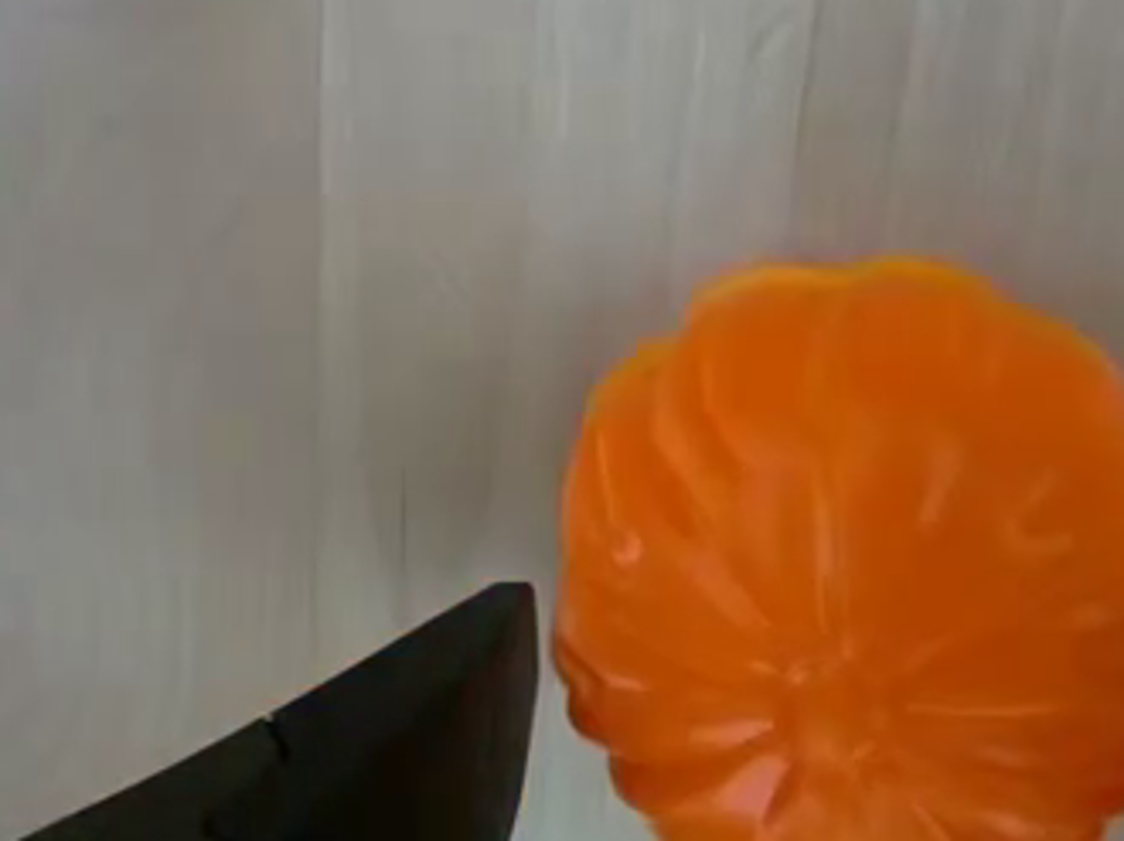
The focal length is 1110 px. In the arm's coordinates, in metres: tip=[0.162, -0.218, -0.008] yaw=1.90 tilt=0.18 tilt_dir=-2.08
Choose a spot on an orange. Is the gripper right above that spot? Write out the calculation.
Orange: pixel (883, 549)
Spot straight below the gripper: (803, 628)
Error right in the image ≈ 0.007 m
Error up in the image ≈ 0.017 m
Image right, in the arm's axes = (cos(yaw), sin(yaw)) = (cos(1.90), sin(1.90)) = (-0.323, 0.946)
Image up, in the arm's axes = (-sin(yaw), cos(yaw)) = (-0.946, -0.323)
Move = error right × image right + error up × image up = 0.007 × (-0.323, 0.946) + 0.017 × (-0.946, -0.323) = (-0.018, 0.001) m
Goal = tip + move = (0.162, -0.218) + (-0.018, 0.001) = (0.144, -0.217) m
Distance to move = √((-0.018)² + 0.001²) = 0.018 m
Lined up (within 0.02 m)? 0.018 < 0.02, so yes
